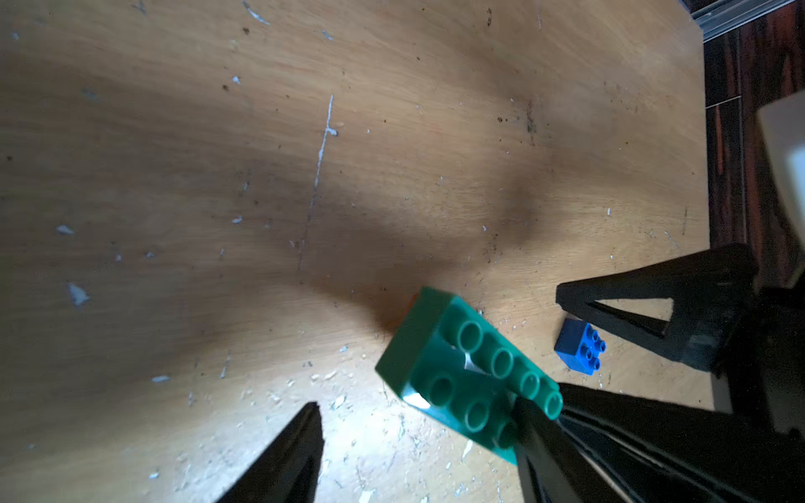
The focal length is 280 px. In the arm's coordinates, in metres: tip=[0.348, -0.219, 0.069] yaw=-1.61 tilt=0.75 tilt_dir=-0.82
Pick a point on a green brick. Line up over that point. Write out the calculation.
Green brick: at (448, 364)
Spot straight below the gripper: (347, 362)
Offset right in the image: about 0.004 m
Offset up in the image: about 0.018 m
Image right, in the arm's axes = (cos(yaw), sin(yaw)) = (cos(-1.61), sin(-1.61)) = (-0.039, -0.999)
Image up, in the arm's axes = (-sin(yaw), cos(yaw)) = (0.999, -0.039)
Move = offset right * image right + offset up * image up = 0.004 * (-0.039, -0.999) + 0.018 * (0.999, -0.039) = (0.018, -0.005) m
Target = tip + move = (0.348, -0.219) + (0.018, -0.005) = (0.366, -0.224) m
Length of the move = sqrt(0.018^2 + (-0.005)^2) = 0.019 m
Lined up before the move (within 0.02 m)? 0.019 < 0.02, so yes
